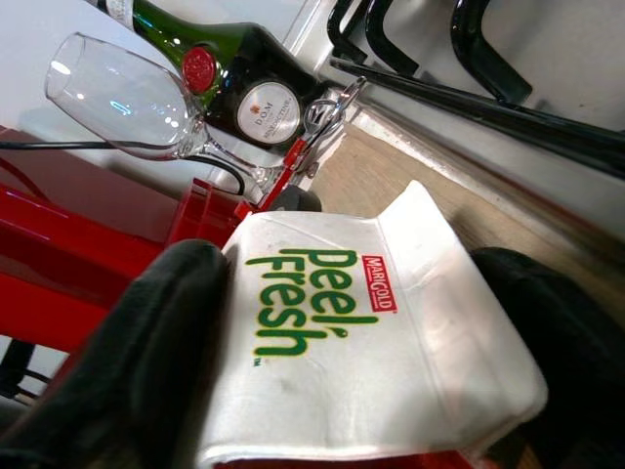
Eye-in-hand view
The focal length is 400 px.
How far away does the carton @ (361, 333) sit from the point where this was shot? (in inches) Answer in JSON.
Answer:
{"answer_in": 3.0}
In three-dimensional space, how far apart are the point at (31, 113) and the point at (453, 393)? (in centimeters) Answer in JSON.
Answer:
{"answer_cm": 48.3}
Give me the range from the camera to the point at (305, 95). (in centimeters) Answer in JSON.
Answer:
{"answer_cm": 33.7}
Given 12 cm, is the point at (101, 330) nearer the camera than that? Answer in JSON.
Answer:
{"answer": true}
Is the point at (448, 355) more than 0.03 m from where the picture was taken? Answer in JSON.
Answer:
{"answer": true}
